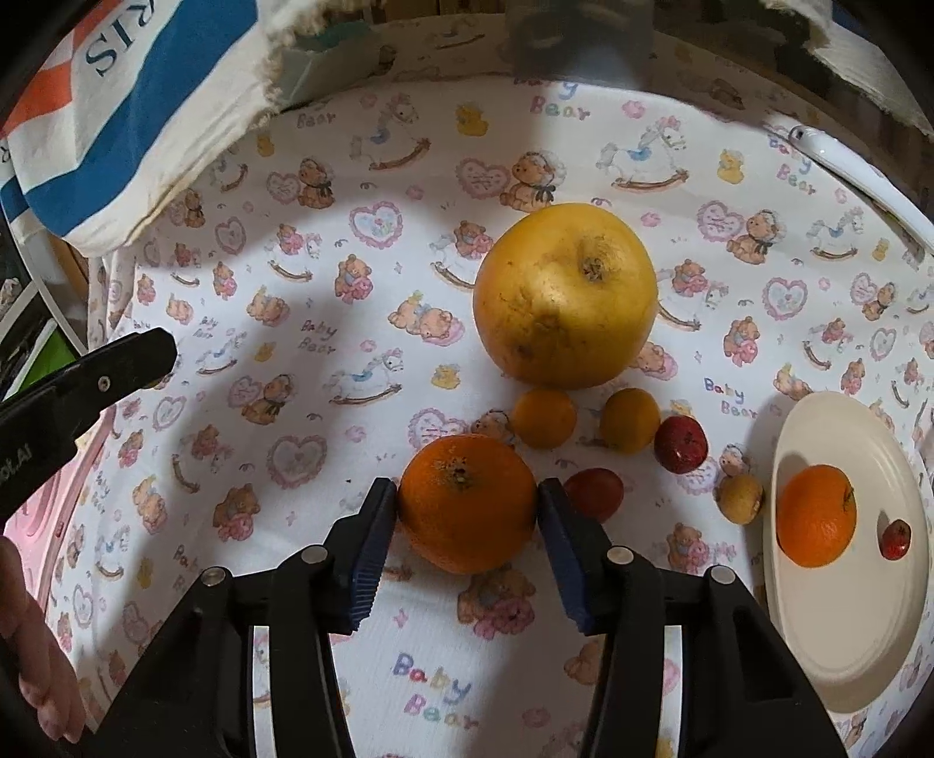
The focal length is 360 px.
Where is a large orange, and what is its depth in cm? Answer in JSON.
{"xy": [465, 488], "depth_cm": 10.4}
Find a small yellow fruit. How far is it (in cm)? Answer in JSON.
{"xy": [630, 417], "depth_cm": 14.8}
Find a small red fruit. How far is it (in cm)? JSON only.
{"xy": [679, 438], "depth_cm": 14.0}
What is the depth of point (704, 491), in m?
0.14
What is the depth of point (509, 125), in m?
0.14
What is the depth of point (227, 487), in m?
0.16
